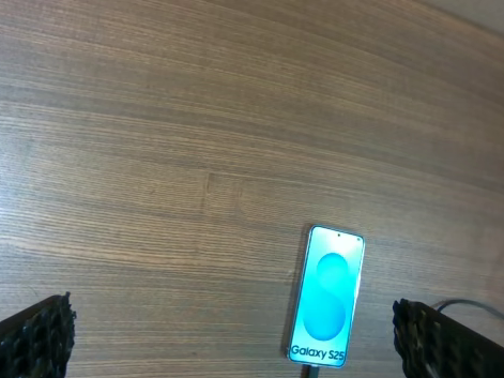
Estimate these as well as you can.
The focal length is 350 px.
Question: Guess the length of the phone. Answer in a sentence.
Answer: I make the phone about 0.147 meters.

